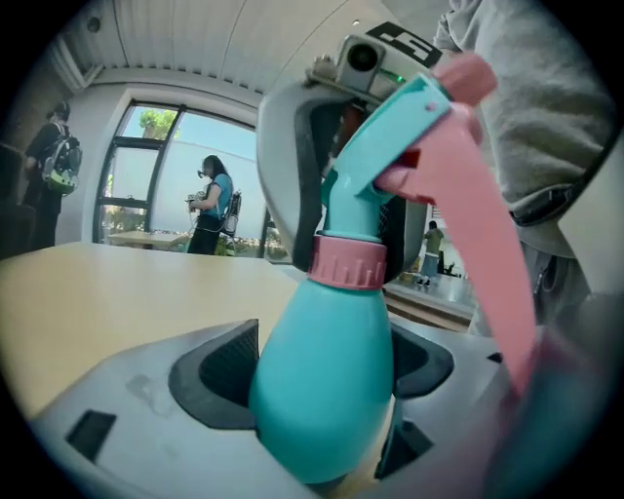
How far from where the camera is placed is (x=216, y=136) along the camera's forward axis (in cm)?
164.3

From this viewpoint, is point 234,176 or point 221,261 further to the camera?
point 234,176

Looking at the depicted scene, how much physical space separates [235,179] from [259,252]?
121.4cm

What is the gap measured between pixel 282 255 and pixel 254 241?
57.3 centimetres

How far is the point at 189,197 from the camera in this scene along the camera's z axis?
3.649ft

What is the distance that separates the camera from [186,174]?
4.981 ft

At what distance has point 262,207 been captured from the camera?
88.44 inches

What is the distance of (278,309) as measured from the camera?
31.9cm

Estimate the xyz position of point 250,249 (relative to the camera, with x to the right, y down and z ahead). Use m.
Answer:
(-1.033, 0.019, 2.246)

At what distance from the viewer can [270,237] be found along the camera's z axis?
241.5 centimetres

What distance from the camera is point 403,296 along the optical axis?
2.438 m

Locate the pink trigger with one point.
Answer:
[478, 224]

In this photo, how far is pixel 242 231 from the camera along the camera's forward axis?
2.125 meters

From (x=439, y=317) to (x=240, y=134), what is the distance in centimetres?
440.8

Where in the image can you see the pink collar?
(348, 261)

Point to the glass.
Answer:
(183, 168)

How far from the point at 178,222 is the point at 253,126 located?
186.8 cm

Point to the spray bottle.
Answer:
(312, 419)

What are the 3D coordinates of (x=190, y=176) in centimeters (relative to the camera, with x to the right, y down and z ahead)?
(-171.3, -99.7, 155.7)
